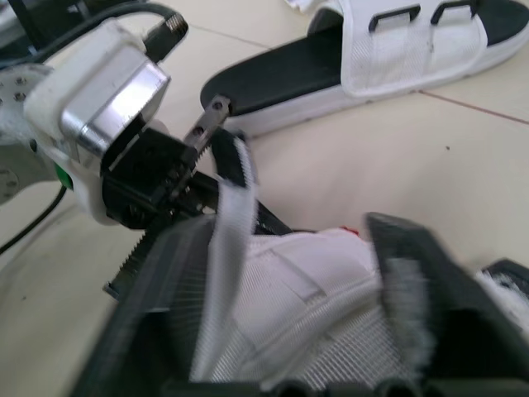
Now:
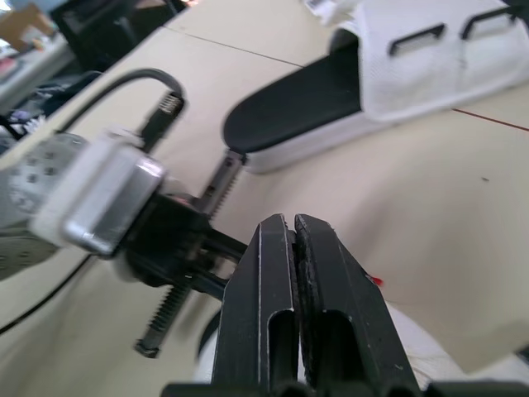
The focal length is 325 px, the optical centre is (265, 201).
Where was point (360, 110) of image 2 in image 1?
[339, 83]
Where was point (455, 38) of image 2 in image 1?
[427, 22]
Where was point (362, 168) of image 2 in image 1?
[338, 136]
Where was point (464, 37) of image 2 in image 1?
[433, 22]
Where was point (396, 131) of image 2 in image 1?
[369, 106]
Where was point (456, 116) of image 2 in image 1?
[422, 96]
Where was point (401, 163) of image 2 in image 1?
[374, 133]
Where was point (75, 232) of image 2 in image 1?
[72, 123]
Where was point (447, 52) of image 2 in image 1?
[419, 35]
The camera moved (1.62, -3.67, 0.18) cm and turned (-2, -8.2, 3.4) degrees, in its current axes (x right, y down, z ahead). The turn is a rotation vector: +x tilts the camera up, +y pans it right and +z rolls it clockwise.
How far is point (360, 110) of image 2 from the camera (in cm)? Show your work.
Same point in image 1: (339, 83)
Lens distortion: small
Corrected for the turn = (339, 83) rotated by (2, 8.2, -3.4) degrees = (383, 59)
Disparity in y = 59 - 110 = -51 px
Pixels from centre = 59 - 201 = -142 px
Depth = (focal length * move down - pixels from centre * move ahead) / disparity = (325 * (-3.67) - (-142) * 0.18) / (-51) = (-1192.75 - (-25.56)) / (-51) = -1167.19 / (-51) = 22.9 cm
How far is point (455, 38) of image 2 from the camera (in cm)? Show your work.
Same point in image 1: (427, 22)
Lens distortion: small
Corrected for the turn = (427, 22) rotated by (2, 8.2, -3.4) degrees = (481, -21)
Disparity in y = -21 - 38 = -59 px
Pixels from centre = -21 - 201 = -222 px
Depth = (focal length * move down - pixels from centre * move ahead) / disparity = (325 * (-3.67) - (-222) * 0.18) / (-59) = (-1192.75 - (-39.96)) / (-59) = -1152.79 / (-59) = 19.5 cm
